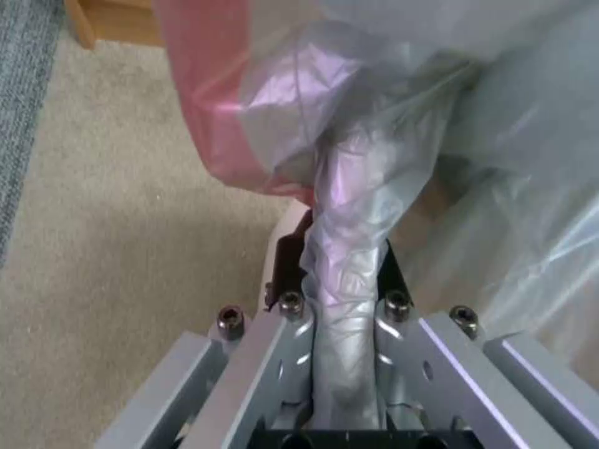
Which sits in front relative to the camera, the surface at column 12, row 183 or the surface at column 353, row 363? -> The nearer one is the surface at column 353, row 363.
In terms of distance to the camera, which is greater: the surface at column 286, row 355 or the surface at column 82, row 32? -> Probably the surface at column 82, row 32.
depth of the surface at column 87, row 277 -> Depth: 314 millimeters.
Range to the surface at column 170, row 381? -> Maybe 73 millimeters.
How far away from the viewer does the surface at column 199, row 285 sit? -> 337 millimeters.
Work out how far the surface at column 170, row 381 is from the surface at column 353, row 363. -> Approximately 53 millimeters.
If I drew a straight line from the surface at column 12, row 183 to the surface at column 87, row 277, how long would it be? -> Roughly 117 millimeters.
